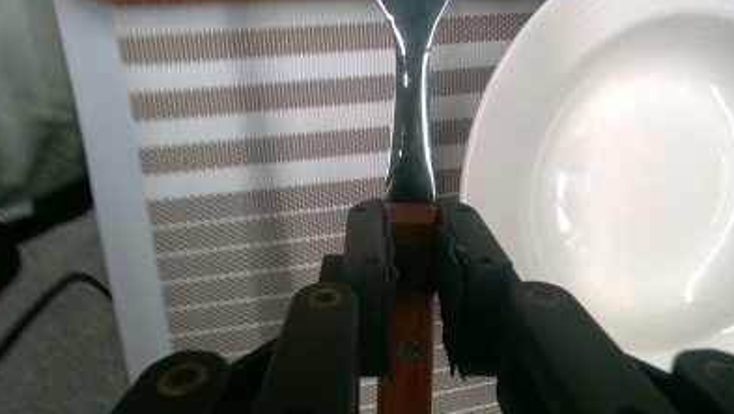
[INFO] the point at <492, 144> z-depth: 6.4 in
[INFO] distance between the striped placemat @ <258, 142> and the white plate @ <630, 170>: 7.1 in
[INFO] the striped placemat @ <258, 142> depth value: 7.2 in
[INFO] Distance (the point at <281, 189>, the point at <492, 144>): 3.7 in
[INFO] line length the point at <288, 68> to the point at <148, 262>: 4.3 in
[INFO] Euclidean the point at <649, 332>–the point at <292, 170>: 7.8 in
